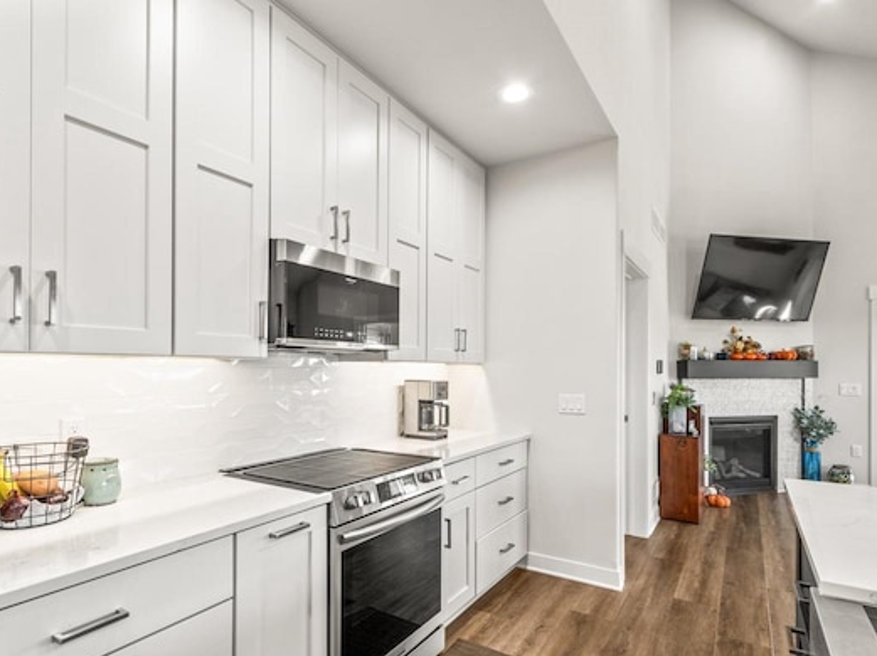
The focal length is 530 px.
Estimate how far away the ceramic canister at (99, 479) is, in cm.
166.3
